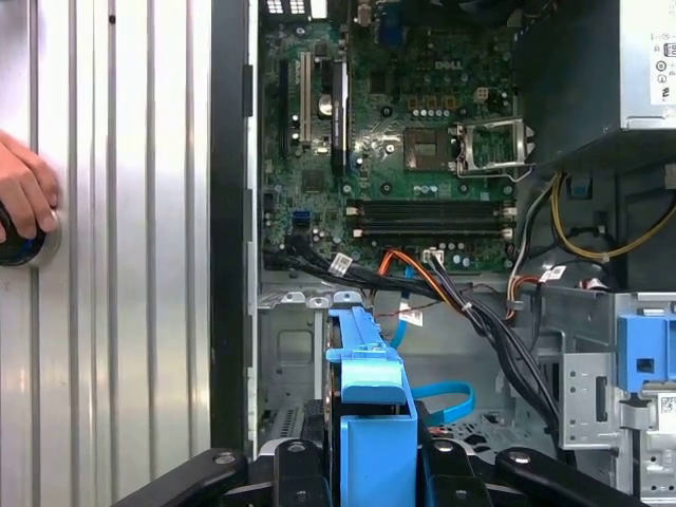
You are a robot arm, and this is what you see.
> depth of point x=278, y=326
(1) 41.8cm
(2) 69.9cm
1
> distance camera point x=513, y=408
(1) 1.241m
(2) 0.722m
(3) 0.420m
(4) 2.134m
3
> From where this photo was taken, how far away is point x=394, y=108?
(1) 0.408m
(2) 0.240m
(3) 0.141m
1
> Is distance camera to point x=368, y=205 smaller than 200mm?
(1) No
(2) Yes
1
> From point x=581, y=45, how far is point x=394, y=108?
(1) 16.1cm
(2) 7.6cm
1
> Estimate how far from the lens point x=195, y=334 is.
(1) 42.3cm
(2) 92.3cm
1
